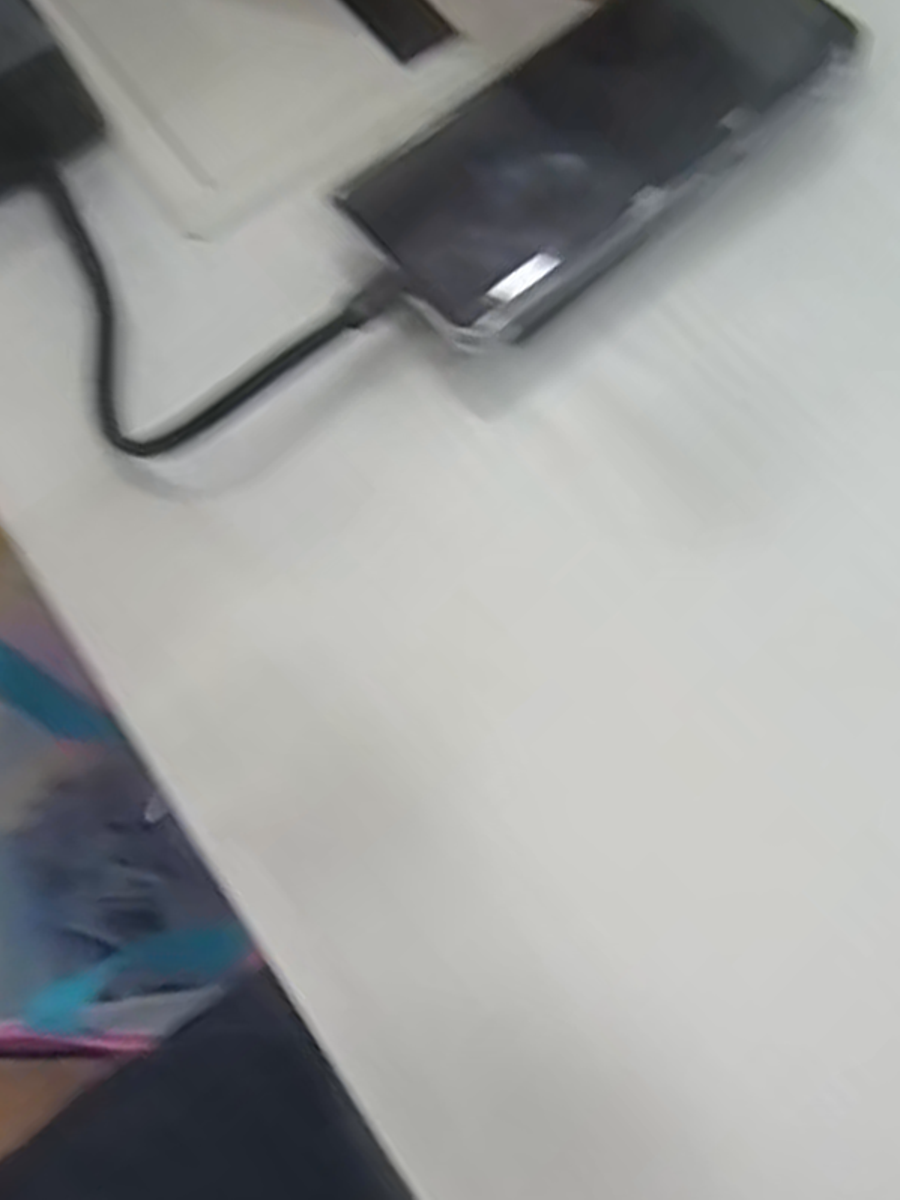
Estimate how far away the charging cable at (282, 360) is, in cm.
36.2
